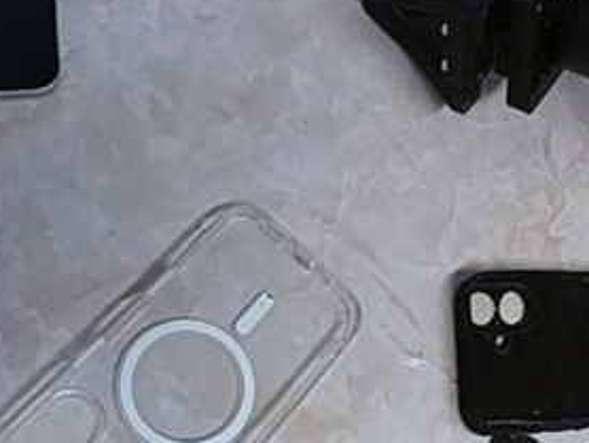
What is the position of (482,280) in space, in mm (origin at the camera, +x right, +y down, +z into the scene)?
(89, 29, 347)

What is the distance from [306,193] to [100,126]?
97 millimetres

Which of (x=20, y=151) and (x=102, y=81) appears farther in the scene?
(x=102, y=81)

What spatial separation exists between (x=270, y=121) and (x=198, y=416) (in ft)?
0.451

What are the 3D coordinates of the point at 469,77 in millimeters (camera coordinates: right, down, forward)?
(84, -66, 346)

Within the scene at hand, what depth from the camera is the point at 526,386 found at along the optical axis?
33.9 cm

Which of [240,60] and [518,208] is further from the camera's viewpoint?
[518,208]

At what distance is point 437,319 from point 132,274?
13.9 cm

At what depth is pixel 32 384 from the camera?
27.6cm

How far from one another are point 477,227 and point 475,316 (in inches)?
1.75

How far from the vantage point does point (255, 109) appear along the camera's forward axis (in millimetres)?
345

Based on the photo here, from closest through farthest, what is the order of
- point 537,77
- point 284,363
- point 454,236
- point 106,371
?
point 106,371, point 284,363, point 537,77, point 454,236

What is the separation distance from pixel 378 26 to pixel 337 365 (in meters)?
0.177

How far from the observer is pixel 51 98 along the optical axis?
315 mm

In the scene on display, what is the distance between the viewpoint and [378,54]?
37.8cm

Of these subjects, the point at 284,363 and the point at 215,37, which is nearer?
the point at 284,363

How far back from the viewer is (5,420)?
0.269m

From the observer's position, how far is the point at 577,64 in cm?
34.0

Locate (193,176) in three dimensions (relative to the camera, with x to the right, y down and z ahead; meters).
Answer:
(-0.044, -0.019, 0.325)

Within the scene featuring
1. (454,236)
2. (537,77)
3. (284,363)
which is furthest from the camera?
(454,236)

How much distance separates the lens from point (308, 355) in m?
0.316

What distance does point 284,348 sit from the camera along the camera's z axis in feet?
1.029

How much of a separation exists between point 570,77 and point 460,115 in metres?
0.089
